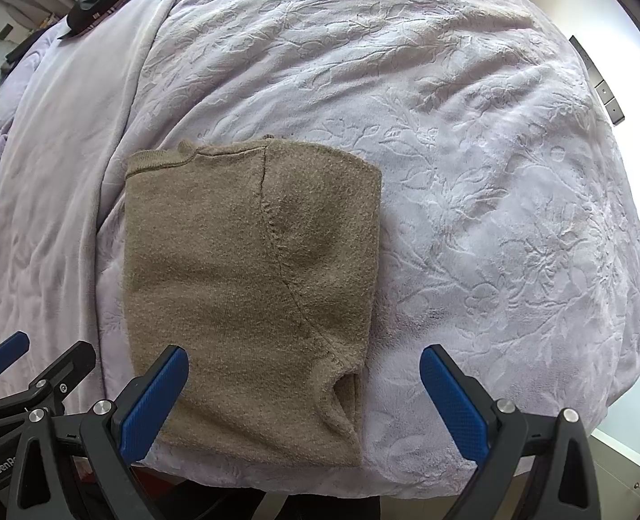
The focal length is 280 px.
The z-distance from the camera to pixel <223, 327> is 20 centimeters.
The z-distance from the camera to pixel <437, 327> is 21 centimeters.
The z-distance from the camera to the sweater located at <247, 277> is 20 centimeters.
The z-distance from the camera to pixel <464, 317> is 20 centimeters.
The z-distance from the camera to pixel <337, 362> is 18 centimeters.
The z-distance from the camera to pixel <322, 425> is 18 centimeters.
